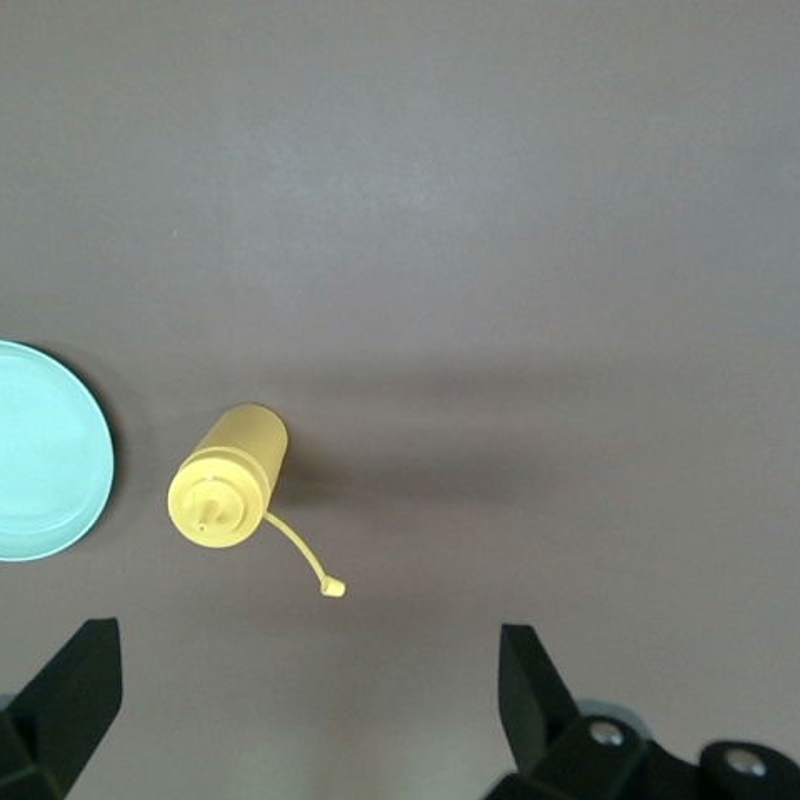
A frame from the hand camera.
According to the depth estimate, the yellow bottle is 40.6 cm from the camera.
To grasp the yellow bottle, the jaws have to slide left.
